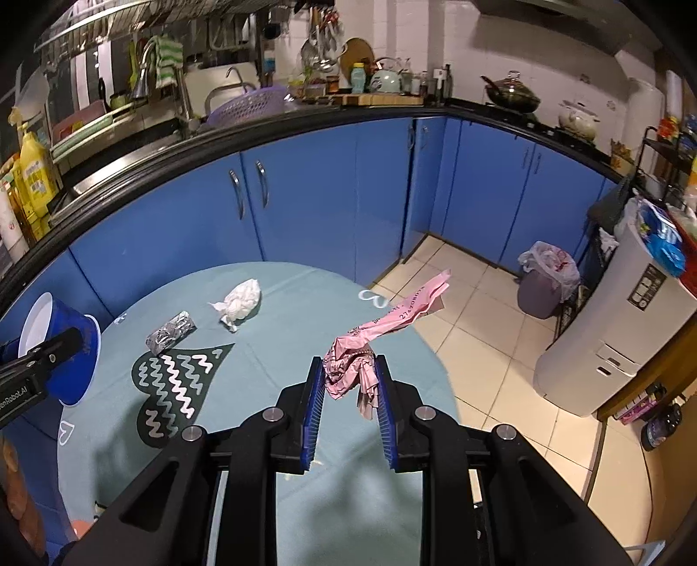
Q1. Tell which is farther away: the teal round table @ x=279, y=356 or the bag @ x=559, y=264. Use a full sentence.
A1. In this photo, of the teal round table @ x=279, y=356 and the bag @ x=559, y=264, the more distant one is the bag.

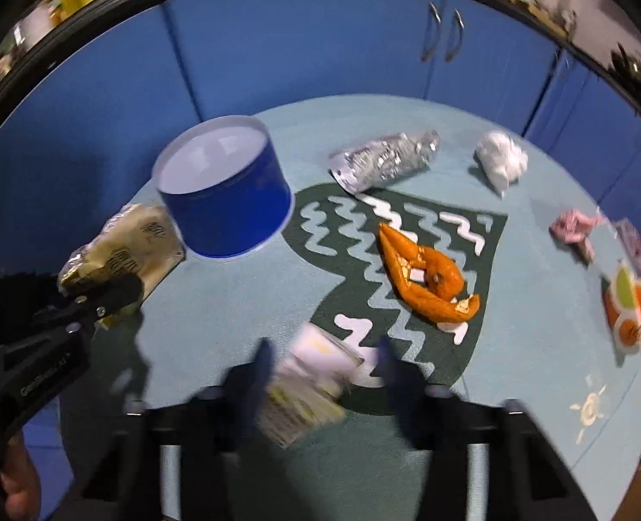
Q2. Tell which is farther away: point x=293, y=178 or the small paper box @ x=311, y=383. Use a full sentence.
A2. In this photo, of point x=293, y=178 and the small paper box @ x=311, y=383, the more distant one is point x=293, y=178.

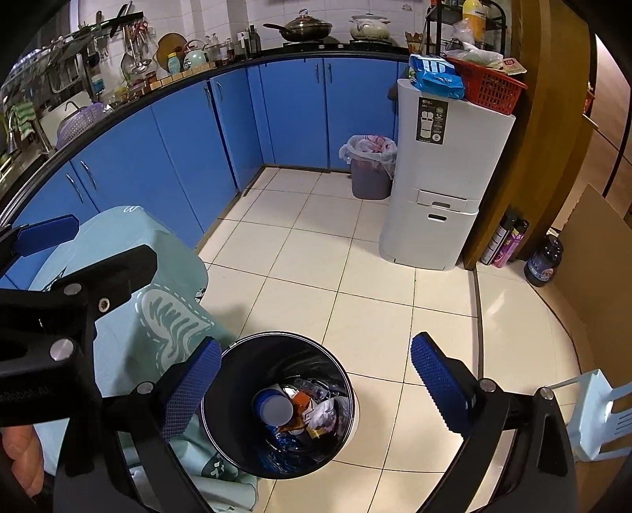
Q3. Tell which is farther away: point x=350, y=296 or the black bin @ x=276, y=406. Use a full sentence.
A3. In this photo, of point x=350, y=296 and the black bin @ x=276, y=406, the more distant one is point x=350, y=296.

